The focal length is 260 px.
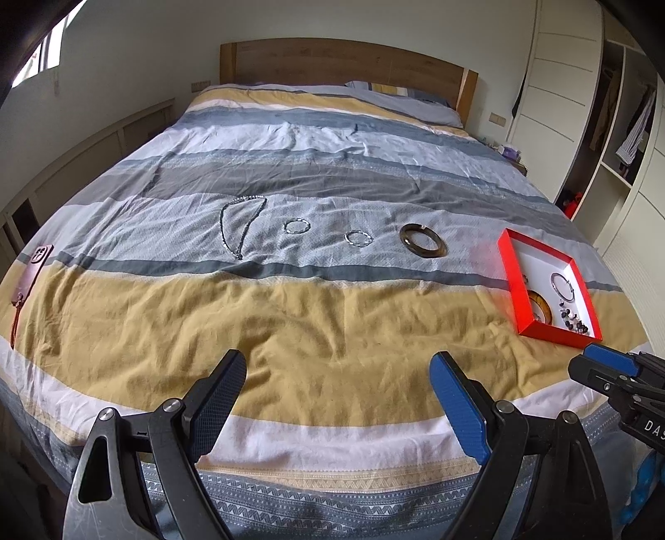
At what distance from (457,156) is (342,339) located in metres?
0.91

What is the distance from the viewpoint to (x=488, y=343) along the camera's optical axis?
0.27m

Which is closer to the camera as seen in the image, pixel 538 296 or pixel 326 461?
pixel 326 461

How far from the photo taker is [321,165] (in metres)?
0.55

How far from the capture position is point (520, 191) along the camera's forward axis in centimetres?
71.2

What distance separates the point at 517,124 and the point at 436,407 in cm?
239.0

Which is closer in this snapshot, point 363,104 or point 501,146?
point 363,104

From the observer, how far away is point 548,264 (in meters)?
0.40

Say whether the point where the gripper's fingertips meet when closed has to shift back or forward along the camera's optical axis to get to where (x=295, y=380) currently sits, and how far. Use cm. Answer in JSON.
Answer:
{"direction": "forward", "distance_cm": 8.1}

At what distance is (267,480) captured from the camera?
0.502 feet

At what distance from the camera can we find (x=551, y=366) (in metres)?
0.25

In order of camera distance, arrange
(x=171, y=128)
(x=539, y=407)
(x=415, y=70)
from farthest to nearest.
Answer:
1. (x=415, y=70)
2. (x=171, y=128)
3. (x=539, y=407)

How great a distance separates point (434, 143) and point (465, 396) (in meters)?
1.08

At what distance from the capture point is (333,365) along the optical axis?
0.22 meters

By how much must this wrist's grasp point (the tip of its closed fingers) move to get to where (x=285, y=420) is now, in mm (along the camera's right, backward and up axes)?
(-45, -61, -81)

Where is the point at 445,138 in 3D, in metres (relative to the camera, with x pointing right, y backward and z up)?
(0.525, -1.035, 0.711)

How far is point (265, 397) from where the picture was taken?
7.97 inches

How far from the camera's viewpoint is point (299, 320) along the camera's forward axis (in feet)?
0.85

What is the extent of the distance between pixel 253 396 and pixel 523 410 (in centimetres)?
29.3

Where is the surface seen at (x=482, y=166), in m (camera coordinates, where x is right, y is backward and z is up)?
(0.566, -0.815, 0.459)

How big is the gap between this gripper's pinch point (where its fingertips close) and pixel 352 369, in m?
0.10

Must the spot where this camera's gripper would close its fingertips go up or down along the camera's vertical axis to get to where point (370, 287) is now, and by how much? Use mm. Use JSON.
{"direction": "up", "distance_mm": 30}

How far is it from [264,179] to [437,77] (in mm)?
1747

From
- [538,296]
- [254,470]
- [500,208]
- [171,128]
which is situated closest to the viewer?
[254,470]

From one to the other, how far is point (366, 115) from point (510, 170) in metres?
0.74

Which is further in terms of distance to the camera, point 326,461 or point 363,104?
point 363,104

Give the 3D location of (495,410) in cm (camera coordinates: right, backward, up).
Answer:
(5.4, -6.8, -4.3)
